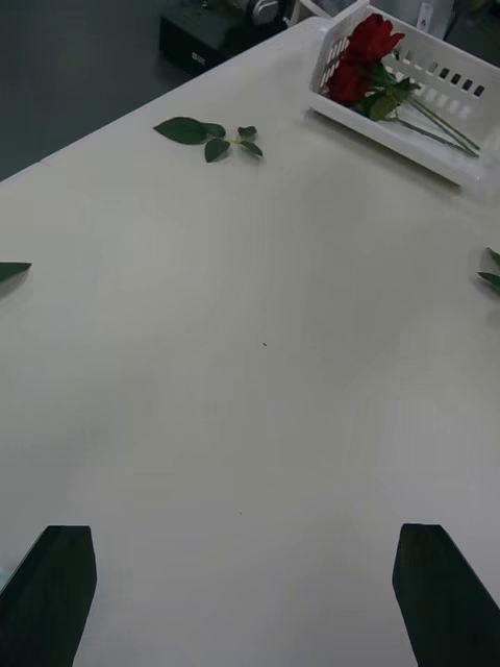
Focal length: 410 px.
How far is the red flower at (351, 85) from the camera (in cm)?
70.9
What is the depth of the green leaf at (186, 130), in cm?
58.6
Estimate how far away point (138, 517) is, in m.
0.314
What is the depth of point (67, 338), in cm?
38.1
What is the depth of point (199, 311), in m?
0.432
